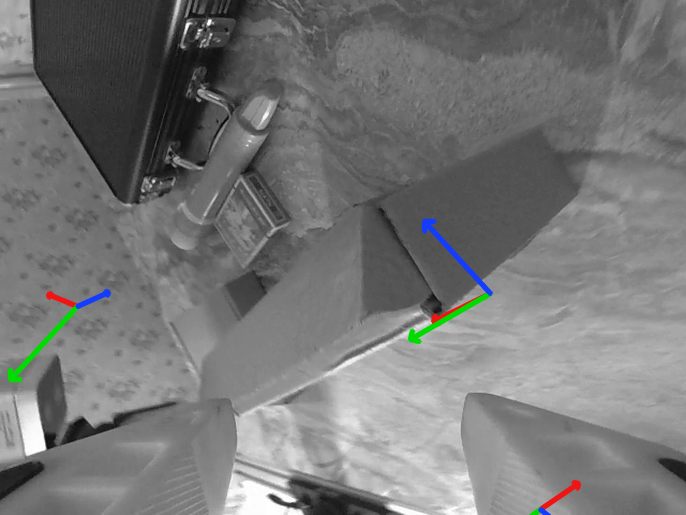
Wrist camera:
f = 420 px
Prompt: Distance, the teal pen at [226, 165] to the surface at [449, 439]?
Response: 12.0 inches.

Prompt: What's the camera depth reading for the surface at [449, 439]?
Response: 14.0 inches.

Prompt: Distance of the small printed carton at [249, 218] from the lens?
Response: 15.5 inches.

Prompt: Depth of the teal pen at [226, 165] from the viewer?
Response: 14.4 inches.

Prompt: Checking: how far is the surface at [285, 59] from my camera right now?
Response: 12.3 inches.

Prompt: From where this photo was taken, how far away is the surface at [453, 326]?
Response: 12.1 inches.

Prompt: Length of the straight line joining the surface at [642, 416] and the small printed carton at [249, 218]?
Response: 13.0 inches.

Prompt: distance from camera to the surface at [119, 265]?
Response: 28.4 inches.

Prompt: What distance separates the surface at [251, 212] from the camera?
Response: 15.2 inches.

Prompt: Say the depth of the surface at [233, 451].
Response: 3.7 inches.

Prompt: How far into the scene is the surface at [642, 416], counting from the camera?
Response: 9.5 inches.

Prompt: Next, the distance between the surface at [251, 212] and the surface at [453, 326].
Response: 8.1 inches.

